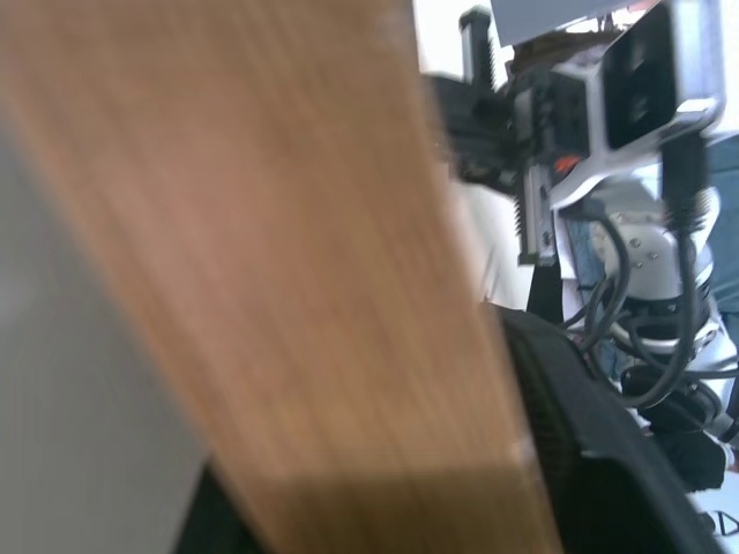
Query: Need to know the nearer one: the spot at pixel column 73, row 172 or the spot at pixel column 666, row 89. Answer in a sentence.
Result: The spot at pixel column 73, row 172 is closer.
Query: How far does the spot at pixel column 634, row 111 lie from the point of view of this shot (cm)? A rough figure will do. Tell me briefly.
Result: 15 centimeters.
Query: What's the camera depth reading for the spot at pixel column 117, row 88 (cm)? A rough figure will do. Tell me briefly.
Result: Roughly 5 centimeters.
Query: How far does the camera sit from the spot at pixel column 355, row 423 (cm)? A rough figure will do. Tell me briefly.
Result: Estimated at 6 centimeters.
Query: What's the front-to-back distance from the spot at pixel column 331, row 506 to the spot at pixel column 507, row 135, relative to the camera (cm)? A rough figure will do. Answer in a sentence.
Result: The spot at pixel column 507, row 135 is farther by 13 centimeters.
Query: Say how far the spot at pixel column 666, row 89 is from the spot at pixel column 331, row 506. Measure in cm. A rough figure will do. Tell me briefly.
Result: About 15 centimeters apart.
Query: What distance is there between the spot at pixel column 117, row 88 and the spot at pixel column 634, row 111 (cm)? A rough figure will do. Tell me briefly.
Result: Roughly 15 centimeters.
